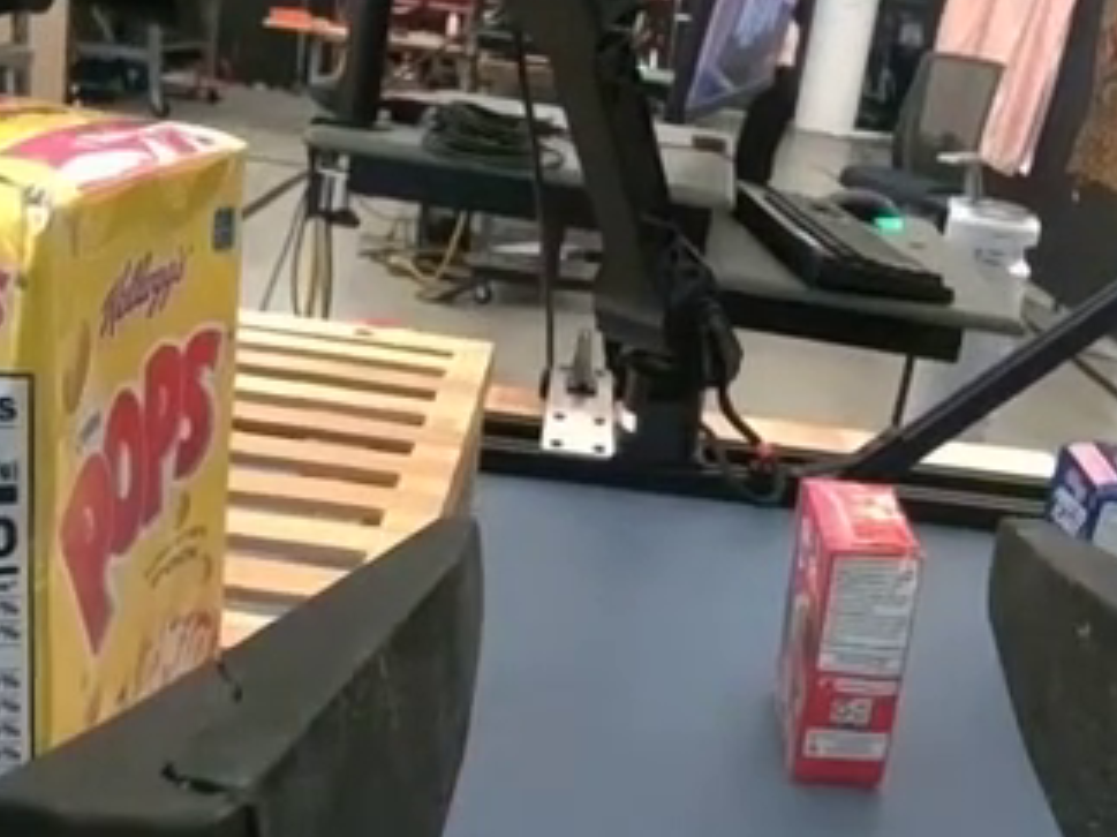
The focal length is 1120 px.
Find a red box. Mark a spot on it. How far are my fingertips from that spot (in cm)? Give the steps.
Where the fingertips would meet: pixel (742, 566), depth ≈ 11.0 cm
Red box: pixel (855, 562), depth ≈ 46.3 cm
Forward = object depth − fingertip depth = 46.3 − 11.0 = 35.3 cm
Right of the fingertips ≈ 8.0 cm
Down from the fingertips ≈ 6.0 cm
Distance = √(forward² + right² + down²) = √(35.3² + 8.0² + 6.0²) = 36.7 cm
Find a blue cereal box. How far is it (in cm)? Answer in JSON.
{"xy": [1108, 503], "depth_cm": 56.8}
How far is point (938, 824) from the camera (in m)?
0.49
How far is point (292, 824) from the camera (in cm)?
6.3
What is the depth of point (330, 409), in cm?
40.4
